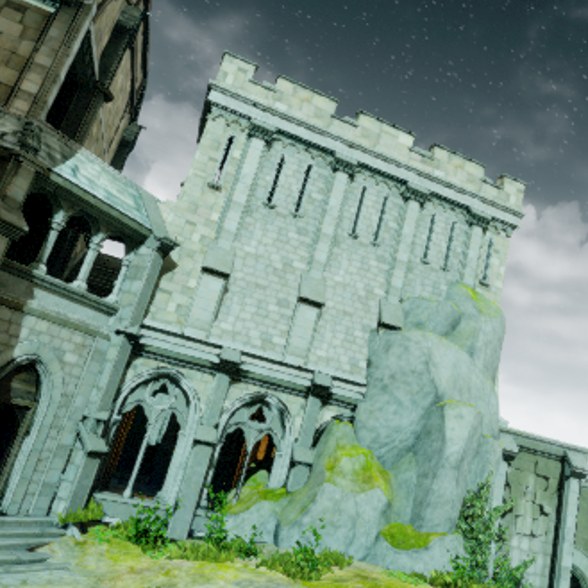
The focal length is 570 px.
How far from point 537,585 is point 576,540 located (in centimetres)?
263

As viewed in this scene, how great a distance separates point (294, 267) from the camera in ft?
69.6

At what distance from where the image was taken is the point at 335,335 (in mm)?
20938

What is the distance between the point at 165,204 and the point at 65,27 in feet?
19.9

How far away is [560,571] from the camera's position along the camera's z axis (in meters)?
20.7

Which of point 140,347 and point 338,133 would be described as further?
point 338,133

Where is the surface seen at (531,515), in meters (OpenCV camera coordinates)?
(9.24, 8.55, 21.16)

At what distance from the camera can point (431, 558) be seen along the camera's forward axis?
17263mm

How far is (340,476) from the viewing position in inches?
723

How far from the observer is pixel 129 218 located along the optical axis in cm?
1874

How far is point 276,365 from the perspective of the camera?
19.8m

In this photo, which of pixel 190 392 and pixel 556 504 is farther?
pixel 556 504

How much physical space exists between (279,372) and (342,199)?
279 inches

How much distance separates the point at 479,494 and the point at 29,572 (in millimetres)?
12674

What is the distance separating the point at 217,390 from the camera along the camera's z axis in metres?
19.4

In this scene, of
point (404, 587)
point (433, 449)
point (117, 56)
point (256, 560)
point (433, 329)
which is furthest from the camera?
point (117, 56)

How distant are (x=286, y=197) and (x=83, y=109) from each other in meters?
7.77

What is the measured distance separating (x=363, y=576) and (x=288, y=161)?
14.4 meters

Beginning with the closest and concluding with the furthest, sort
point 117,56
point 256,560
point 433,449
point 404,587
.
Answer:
1. point 404,587
2. point 256,560
3. point 433,449
4. point 117,56

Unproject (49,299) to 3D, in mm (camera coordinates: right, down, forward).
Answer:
(-6509, 99, 17208)

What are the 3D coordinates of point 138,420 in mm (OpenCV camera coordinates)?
(-8178, 6928, 33942)

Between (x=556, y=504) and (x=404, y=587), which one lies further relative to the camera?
(x=556, y=504)

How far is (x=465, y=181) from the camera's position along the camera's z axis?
2368 cm
